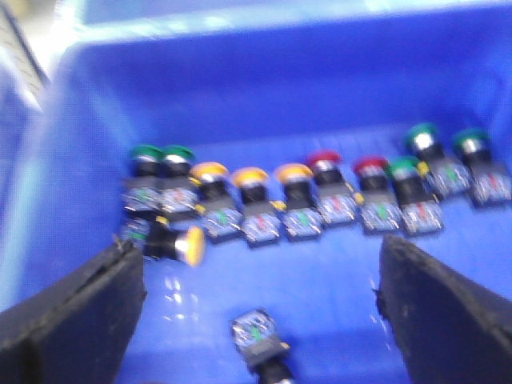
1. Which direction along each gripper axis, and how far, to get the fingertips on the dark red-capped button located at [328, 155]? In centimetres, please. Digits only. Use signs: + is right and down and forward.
8.0, 5.4, 29.6
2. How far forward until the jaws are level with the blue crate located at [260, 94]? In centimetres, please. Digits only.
30.3
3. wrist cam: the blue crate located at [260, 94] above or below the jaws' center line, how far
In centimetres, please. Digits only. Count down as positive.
-1.0
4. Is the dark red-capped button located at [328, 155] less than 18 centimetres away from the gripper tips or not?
No.
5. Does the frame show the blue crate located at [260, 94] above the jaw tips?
Yes.
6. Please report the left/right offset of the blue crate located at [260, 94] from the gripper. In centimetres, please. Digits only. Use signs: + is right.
0.8
